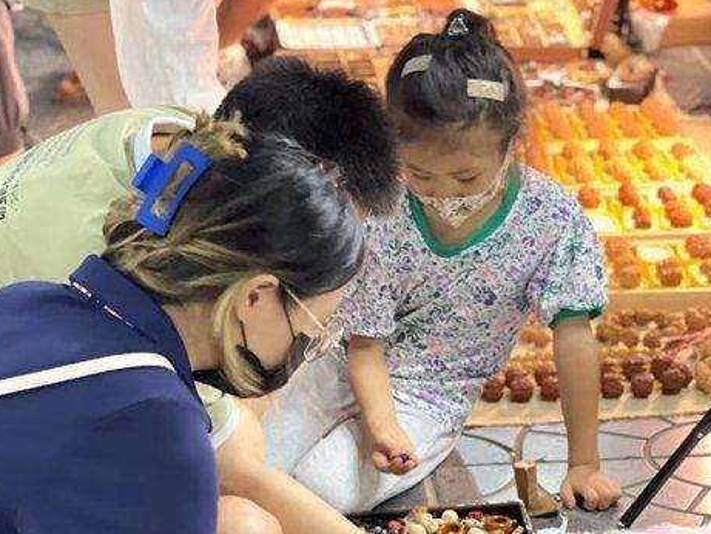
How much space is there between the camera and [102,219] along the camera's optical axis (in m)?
2.19

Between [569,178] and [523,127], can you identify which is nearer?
[523,127]

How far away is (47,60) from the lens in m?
5.76

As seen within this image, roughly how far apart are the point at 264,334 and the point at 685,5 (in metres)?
4.26

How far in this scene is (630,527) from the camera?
3012mm

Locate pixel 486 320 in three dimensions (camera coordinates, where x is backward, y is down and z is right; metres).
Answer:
(-3.16, 0.10, 0.24)

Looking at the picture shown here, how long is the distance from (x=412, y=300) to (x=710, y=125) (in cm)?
216

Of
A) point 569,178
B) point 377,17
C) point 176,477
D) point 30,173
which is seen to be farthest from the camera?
point 377,17

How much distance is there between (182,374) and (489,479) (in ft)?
4.99

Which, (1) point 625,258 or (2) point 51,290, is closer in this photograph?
(2) point 51,290

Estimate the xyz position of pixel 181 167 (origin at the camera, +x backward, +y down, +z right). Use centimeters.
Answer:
(-185, -11, -19)

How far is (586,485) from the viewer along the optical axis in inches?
122

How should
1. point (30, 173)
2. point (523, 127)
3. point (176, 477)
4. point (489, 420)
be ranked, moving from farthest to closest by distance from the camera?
point (489, 420) → point (523, 127) → point (30, 173) → point (176, 477)

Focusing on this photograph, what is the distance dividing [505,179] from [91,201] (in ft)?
3.30

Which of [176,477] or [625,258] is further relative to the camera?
[625,258]

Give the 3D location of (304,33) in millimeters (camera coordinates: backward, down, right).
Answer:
(-5466, -738, -160)

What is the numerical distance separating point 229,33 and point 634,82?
4.28 ft

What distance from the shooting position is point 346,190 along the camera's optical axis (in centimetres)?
201

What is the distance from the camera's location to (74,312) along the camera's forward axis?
180 cm

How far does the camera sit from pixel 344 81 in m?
2.29

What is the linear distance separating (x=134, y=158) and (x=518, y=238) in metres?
1.00

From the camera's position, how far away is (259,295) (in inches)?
72.6

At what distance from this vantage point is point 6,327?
1799 mm
